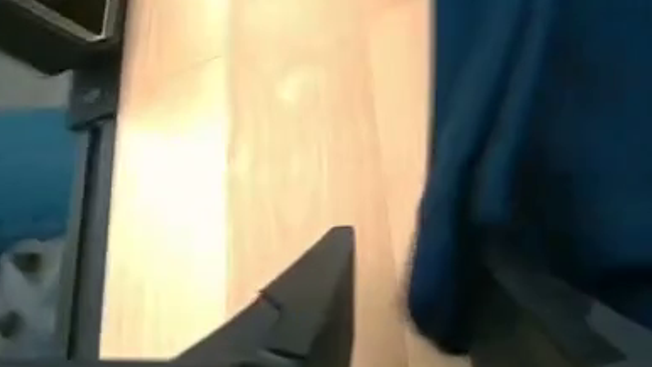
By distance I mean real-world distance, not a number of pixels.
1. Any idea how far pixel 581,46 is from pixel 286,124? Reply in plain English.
Around 7.8 centimeters, point to point.
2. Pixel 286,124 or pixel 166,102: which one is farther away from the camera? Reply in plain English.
My answer is pixel 166,102.
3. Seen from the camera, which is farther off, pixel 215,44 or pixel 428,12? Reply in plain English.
My answer is pixel 215,44.
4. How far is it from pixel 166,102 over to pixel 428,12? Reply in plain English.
roughly 8.9 centimeters
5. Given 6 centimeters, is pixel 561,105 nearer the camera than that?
no
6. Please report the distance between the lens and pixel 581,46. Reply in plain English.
11.1 centimeters from the camera.
